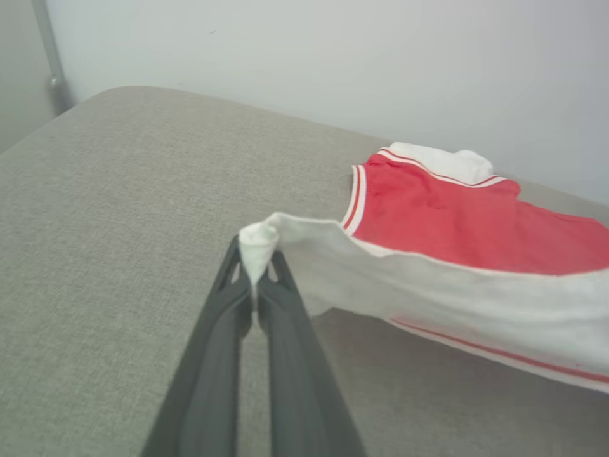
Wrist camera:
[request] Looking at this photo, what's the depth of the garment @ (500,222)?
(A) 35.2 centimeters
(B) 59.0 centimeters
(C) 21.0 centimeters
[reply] A
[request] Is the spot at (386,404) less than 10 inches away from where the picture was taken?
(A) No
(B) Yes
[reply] B
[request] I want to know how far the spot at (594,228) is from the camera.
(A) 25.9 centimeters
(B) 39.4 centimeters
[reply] B
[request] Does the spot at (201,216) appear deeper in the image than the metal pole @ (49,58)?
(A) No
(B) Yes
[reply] A
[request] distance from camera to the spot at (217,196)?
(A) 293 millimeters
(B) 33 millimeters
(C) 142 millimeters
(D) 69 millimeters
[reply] A
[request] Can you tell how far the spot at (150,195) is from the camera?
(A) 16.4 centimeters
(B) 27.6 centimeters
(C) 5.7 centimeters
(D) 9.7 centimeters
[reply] B
